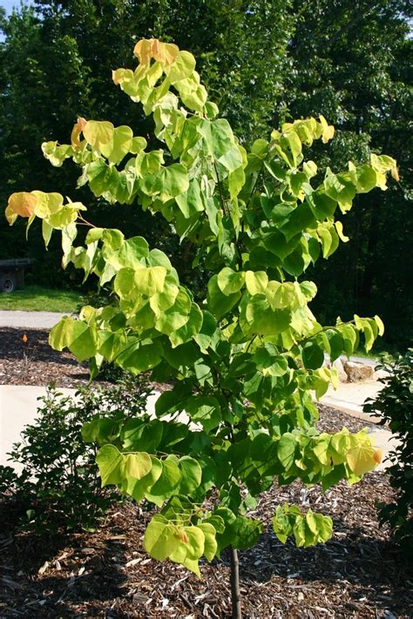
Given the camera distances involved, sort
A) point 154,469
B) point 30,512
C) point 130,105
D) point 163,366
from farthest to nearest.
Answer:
point 130,105 → point 30,512 → point 163,366 → point 154,469

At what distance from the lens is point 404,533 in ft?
11.6

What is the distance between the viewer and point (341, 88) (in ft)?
66.6

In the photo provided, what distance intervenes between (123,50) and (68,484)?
23.3 feet

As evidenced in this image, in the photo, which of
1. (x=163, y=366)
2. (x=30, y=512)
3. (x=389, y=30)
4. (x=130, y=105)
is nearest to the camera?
(x=163, y=366)

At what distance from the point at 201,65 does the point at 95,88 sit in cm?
186

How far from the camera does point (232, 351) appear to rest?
2.55 meters

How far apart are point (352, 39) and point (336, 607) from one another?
21.0m

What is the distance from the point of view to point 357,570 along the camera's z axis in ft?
11.4

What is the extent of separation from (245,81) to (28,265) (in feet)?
40.5

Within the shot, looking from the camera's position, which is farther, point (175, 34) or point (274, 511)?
point (175, 34)

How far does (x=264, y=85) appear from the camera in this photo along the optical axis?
9328 mm

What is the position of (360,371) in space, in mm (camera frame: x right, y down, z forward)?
(2548, 1025, 9961)

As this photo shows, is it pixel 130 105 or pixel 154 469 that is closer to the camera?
pixel 154 469

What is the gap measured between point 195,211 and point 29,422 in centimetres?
424

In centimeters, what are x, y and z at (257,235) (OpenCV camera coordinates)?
(20, -29, 232)

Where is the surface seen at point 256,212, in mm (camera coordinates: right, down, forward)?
(199, -384, 2385)

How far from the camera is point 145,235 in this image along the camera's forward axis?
902 centimetres

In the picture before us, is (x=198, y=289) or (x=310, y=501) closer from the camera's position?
(x=310, y=501)

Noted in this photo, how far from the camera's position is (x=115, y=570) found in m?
3.24

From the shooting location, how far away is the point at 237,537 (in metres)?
2.30

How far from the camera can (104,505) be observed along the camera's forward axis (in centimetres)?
340

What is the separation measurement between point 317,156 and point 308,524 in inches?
621
